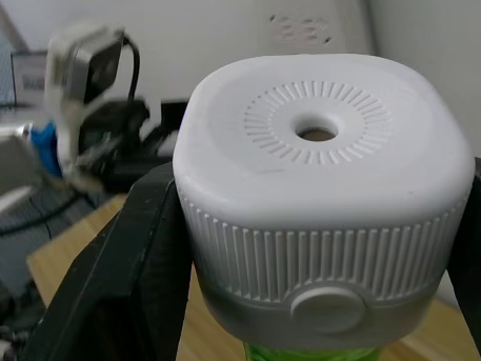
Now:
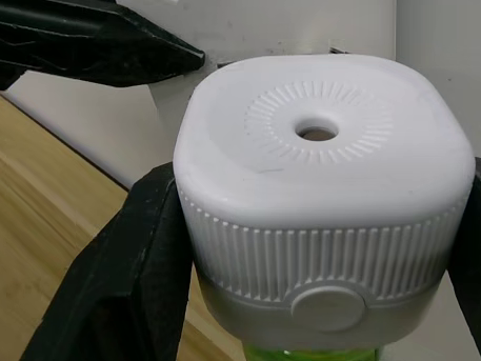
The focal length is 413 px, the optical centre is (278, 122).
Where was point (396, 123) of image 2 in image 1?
moved
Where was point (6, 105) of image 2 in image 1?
hidden
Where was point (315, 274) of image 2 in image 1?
moved
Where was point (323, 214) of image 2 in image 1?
moved
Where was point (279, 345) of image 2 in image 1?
on the gripper
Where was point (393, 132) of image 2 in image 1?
moved
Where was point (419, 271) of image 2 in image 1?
on the gripper
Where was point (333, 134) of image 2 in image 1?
moved
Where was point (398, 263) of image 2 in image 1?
on the gripper
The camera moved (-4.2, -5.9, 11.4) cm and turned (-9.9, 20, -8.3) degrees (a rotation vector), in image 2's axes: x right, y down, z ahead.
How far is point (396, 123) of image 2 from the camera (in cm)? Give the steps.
Match in image 1: it moved, so can't triangulate
Estimated depth ≈ 8.2 cm
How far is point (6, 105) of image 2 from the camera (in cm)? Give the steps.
Match in image 1: hidden, so can't triangulate
Estimated depth ≈ 50.5 cm
